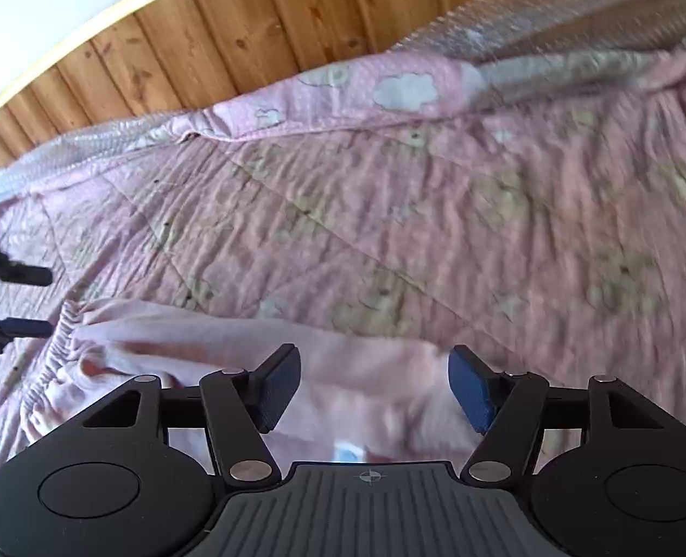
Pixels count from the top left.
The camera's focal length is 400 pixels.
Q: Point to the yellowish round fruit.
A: I can't find the yellowish round fruit in this picture.
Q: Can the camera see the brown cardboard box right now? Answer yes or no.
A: no
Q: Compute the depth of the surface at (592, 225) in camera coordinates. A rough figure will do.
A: 258 millimetres
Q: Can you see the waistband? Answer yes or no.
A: yes
